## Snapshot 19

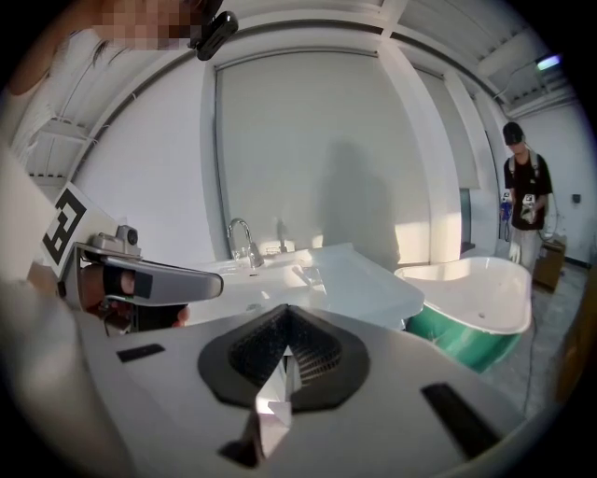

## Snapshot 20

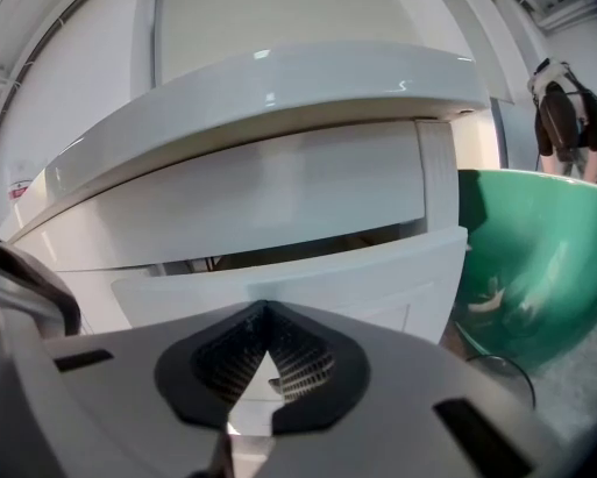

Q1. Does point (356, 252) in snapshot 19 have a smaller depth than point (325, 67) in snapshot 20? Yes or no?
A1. No

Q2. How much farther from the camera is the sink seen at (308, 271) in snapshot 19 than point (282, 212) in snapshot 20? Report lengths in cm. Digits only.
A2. 45.3

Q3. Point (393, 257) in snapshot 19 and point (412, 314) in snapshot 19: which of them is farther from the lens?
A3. point (393, 257) in snapshot 19

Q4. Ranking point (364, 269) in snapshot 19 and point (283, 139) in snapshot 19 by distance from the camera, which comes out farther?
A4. point (283, 139) in snapshot 19

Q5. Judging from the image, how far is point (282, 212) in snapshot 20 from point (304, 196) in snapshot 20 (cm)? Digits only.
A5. 2.1

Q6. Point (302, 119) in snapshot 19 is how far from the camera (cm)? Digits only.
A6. 75.0

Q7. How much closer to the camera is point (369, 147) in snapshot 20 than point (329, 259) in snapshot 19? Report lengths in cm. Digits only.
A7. 53.1

